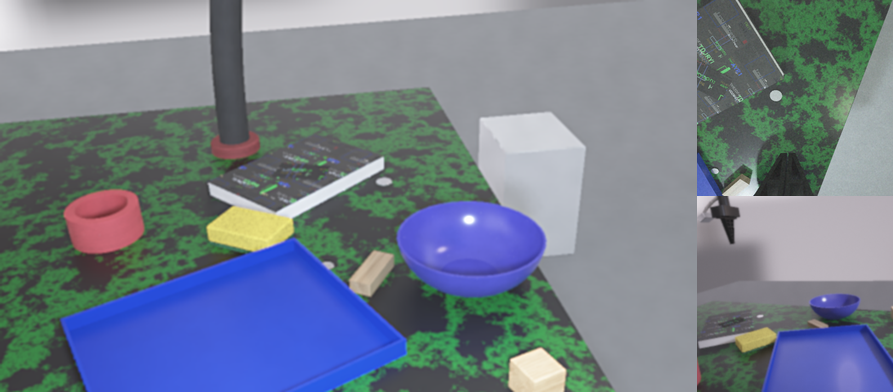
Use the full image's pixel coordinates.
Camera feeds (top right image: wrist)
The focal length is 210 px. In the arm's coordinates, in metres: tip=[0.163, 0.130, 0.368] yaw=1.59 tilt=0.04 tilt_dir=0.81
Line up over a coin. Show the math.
Coin: at (775, 95)
Spot straight below the gripper: (793, 50)
Error right in the picture ≈ -0.039 m
Error up in the picture ≈ -0.091 m
Picture right, in the arm's axes = (cos(yaw), sin(yaw)) = (cos(1.59), sin(1.59)) = (-0.019, 1.000)
Picture up, in the arm's axes = (-sin(yaw), cos(yaw)) = (-1.000, -0.019)
Move = error right · picture right + error up · picture up = -0.039 · (-0.019, 1.000) + (-0.091) · (-1.000, -0.019) = (0.092, -0.037) m
Target = tip + move = (0.163, 0.130) + (0.092, -0.037) = (0.255, 0.093) m
Length of the move = √(0.092² + (-0.037)²) = 0.099 m
Lined up before moving (within 0.02 m)? 0.099 ≥ 0.02, so no
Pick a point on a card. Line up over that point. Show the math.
Card: at (703, 77)
Spot straight below the gripper: (793, 50)
Error right in the picture ≈ -0.164 m
Error up in the picture ≈ -0.040 m
Picture right, in the arm's axes = (cos(yaw), sin(yaw)) = (cos(1.59), sin(1.59)) = (-0.019, 1.000)
Picture up, in the arm's axes = (-sin(yaw), cos(yaw)) = (-1.000, -0.019)
Move = error right · picture right + error up · picture up = -0.164 · (-0.019, 1.000) + (-0.040) · (-1.000, -0.019) = (0.043, -0.163) m
Target = tip + move = (0.163, 0.130) + (0.043, -0.163) = (0.206, -0.033) m
Length of the move = √(0.043² + (-0.163)²) = 0.169 m
Lined up before moving (within 0.02 m)? 0.169 ≥ 0.02, so no
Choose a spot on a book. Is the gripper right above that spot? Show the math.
Book: at (712, 45)
Spot straight below the gripper: (793, 50)
Error right in the picture ≈ -0.137 m
Error up in the picture ≈ 0.017 m
Picture right, in the arm's axes = (cos(yaw), sin(yaw)) = (cos(1.59), sin(1.59)) = (-0.019, 1.000)
Picture up, in the arm's axes = (-sin(yaw), cos(yaw)) = (-1.000, -0.019)
Move = error right · picture right + error up · picture up = -0.137 · (-0.019, 1.000) + 0.017 · (-1.000, -0.019) = (-0.014, -0.137) m
Target = tip + move = (0.163, 0.130) + (-0.014, -0.137) = (0.149, -0.007) m
Length of the move = √((-0.014)² + (-0.137)²) = 0.138 m
Lined up (within 0.02 m)? 0.138 ≥ 0.02, so no
